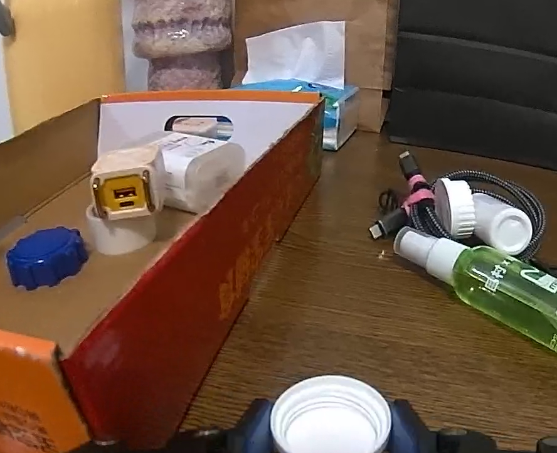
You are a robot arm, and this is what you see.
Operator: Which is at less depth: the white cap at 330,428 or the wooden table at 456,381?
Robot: Of the white cap at 330,428 and the wooden table at 456,381, the one in front from the camera's view is the white cap.
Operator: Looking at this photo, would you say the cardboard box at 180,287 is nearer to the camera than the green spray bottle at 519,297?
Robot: Yes.
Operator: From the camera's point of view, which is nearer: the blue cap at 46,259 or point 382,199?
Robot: Of the blue cap at 46,259 and point 382,199, the camera is closer to the blue cap at 46,259.
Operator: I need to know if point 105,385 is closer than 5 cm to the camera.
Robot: No.
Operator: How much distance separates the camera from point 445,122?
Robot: Seen from the camera, point 445,122 lies at a depth of 48.3 cm.
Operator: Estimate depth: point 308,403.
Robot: The camera sees point 308,403 at a depth of 11.9 cm.
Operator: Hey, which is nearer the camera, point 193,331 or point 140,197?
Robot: Comparing point 193,331 and point 140,197, the smaller distance from the camera belongs to point 193,331.
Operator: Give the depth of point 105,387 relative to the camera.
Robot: The camera's distance to point 105,387 comes out to 11.6 cm.
